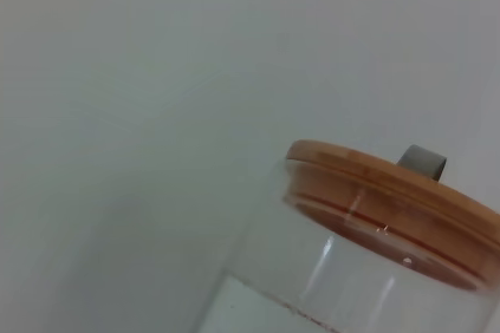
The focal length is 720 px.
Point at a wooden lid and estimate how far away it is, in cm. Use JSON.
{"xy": [409, 203], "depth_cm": 35.4}
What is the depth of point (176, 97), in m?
0.517
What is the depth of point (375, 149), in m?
0.552
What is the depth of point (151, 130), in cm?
51.5
